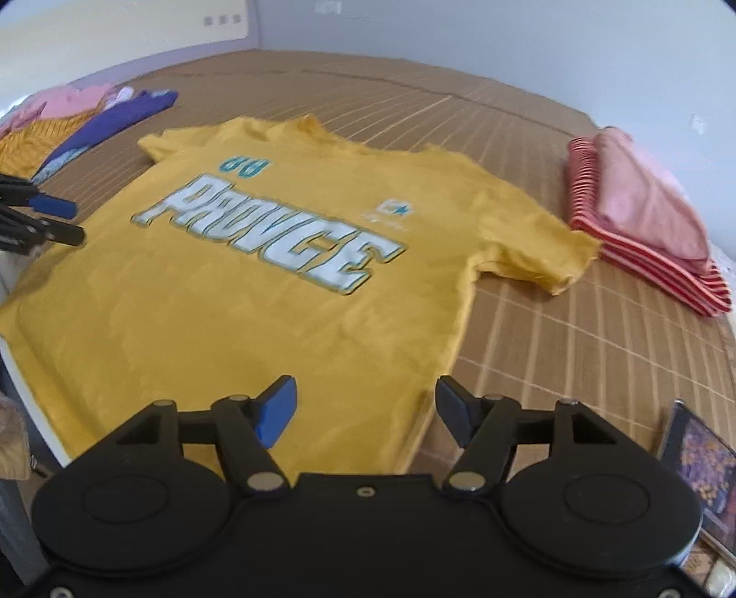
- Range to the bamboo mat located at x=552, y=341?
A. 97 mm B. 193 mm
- B.
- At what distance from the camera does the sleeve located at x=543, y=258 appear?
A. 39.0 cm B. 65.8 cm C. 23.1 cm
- C.
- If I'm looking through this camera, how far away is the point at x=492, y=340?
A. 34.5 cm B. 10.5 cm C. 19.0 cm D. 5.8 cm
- C.
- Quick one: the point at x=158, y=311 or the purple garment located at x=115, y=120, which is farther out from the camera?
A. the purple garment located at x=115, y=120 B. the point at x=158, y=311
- A.
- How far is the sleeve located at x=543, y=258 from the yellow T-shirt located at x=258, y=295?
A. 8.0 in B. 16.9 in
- A.
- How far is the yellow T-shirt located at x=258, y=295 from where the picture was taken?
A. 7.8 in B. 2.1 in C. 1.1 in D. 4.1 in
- A.
